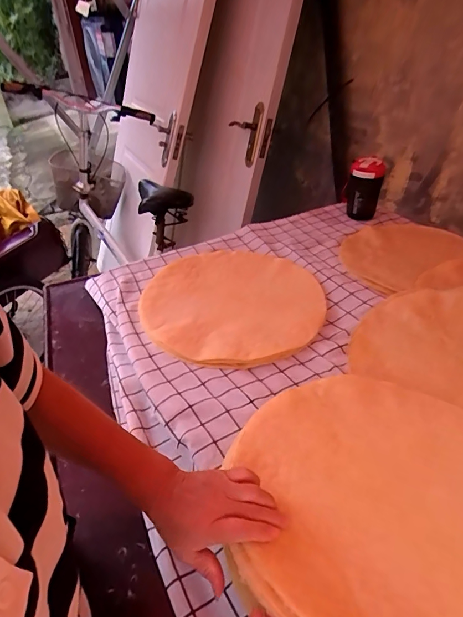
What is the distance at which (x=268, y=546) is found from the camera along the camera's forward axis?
1.204 feet

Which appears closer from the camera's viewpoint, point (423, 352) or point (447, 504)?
point (447, 504)

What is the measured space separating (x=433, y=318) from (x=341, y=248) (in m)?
0.291

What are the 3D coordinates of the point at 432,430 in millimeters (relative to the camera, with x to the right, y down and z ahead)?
(266, 161, 498)

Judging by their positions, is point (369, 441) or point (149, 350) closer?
point (369, 441)

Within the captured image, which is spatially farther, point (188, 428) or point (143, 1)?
point (143, 1)

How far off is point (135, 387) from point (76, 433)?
0.719ft

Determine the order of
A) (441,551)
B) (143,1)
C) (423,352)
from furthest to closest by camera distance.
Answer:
(143,1) > (423,352) > (441,551)

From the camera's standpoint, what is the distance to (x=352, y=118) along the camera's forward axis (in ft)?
4.094

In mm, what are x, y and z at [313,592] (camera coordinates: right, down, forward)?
(75, 261, 345)

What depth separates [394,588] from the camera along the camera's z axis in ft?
1.205

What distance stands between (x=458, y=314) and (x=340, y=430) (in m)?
0.335

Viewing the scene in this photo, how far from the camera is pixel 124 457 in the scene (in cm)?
41.4

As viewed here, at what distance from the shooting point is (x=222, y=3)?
147.2cm

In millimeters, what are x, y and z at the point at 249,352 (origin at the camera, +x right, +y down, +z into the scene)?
(30, 73, 623)

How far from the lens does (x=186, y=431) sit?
0.529 meters

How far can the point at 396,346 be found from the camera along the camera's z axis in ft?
2.110

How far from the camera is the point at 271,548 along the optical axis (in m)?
0.368

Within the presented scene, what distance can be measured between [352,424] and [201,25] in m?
1.313

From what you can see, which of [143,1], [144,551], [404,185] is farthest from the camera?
[143,1]

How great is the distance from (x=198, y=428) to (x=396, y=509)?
10.36 inches

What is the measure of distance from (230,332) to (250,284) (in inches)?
7.05

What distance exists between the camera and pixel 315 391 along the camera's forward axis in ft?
1.825
